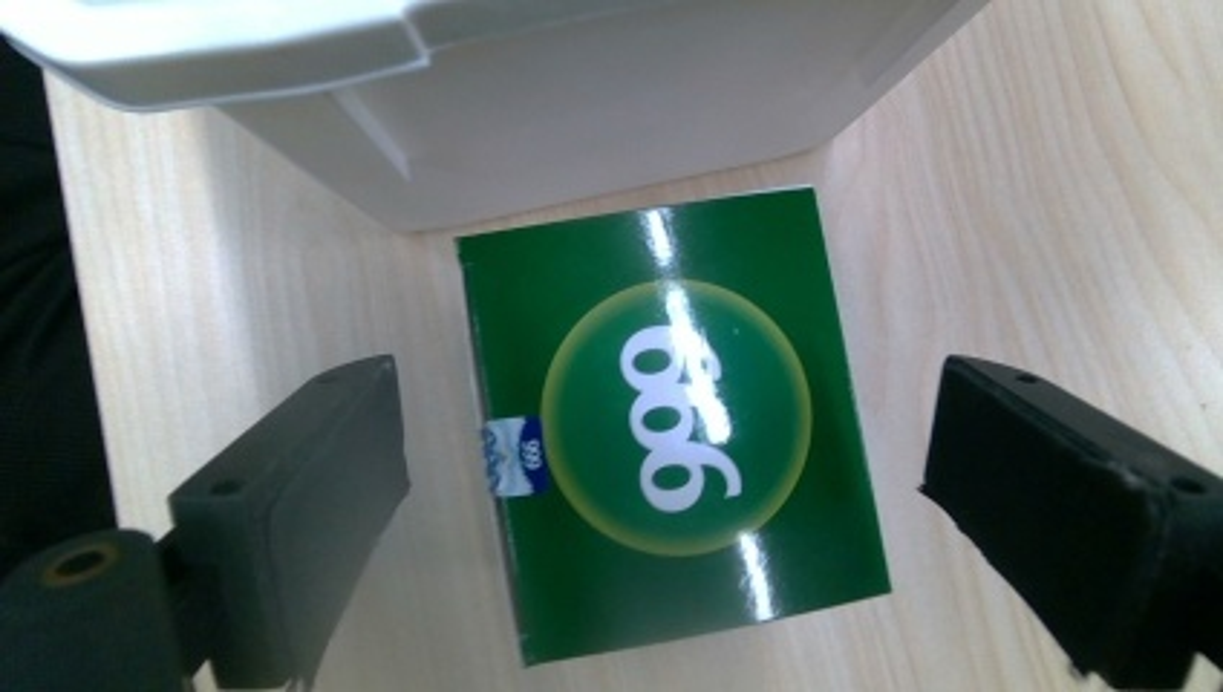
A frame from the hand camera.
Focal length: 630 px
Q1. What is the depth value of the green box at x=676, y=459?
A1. It's about 12 cm away.

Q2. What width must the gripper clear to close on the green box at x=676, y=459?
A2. Close to 7 cm.

